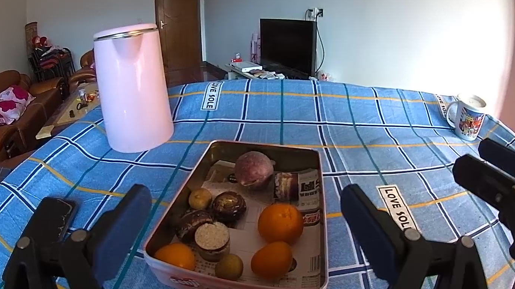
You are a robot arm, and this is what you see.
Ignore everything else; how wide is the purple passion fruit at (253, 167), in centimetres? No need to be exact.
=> 5 centimetres
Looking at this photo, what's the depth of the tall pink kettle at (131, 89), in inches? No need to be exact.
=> 13 inches
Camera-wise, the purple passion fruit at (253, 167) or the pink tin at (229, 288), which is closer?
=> The pink tin
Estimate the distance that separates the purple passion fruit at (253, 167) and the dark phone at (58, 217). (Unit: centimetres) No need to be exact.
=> 27 centimetres
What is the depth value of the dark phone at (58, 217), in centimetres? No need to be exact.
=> 20 centimetres
